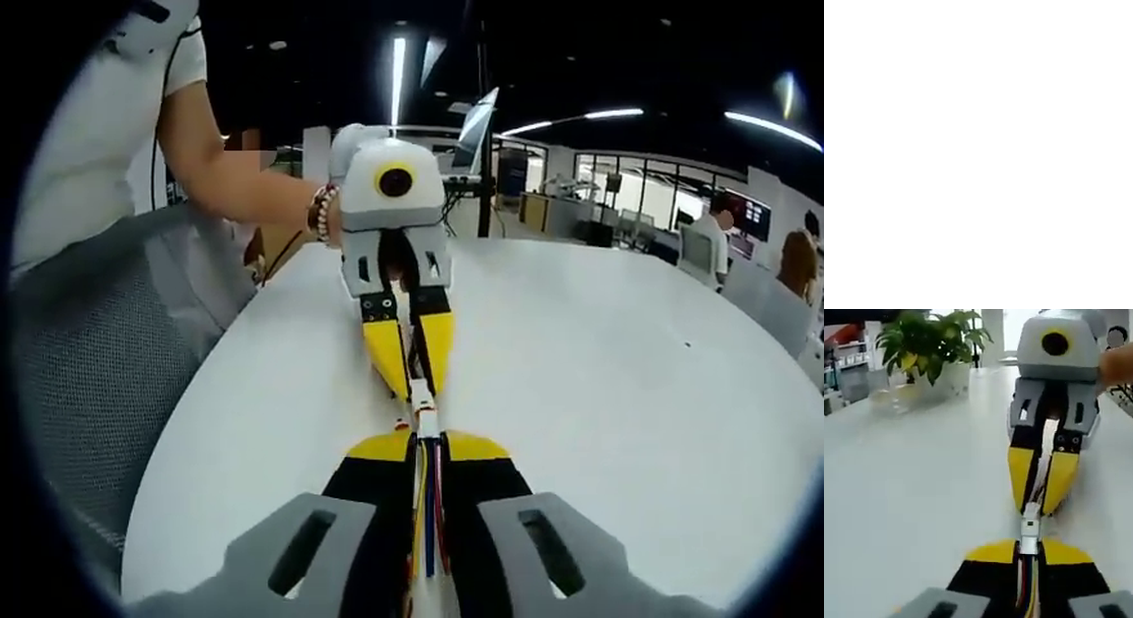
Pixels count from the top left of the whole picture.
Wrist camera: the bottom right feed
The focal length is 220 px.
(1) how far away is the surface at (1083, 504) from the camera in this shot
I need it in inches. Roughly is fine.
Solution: About 8 in.
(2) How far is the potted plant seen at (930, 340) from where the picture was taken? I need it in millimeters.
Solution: Somewhere near 551 mm.
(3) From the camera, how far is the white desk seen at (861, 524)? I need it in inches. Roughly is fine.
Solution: It's 8 in away.
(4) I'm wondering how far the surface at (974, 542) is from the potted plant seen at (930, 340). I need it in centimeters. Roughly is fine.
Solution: 58 cm
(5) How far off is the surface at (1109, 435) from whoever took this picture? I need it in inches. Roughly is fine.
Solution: The depth is 13 in.
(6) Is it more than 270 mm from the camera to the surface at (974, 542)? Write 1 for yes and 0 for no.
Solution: 0
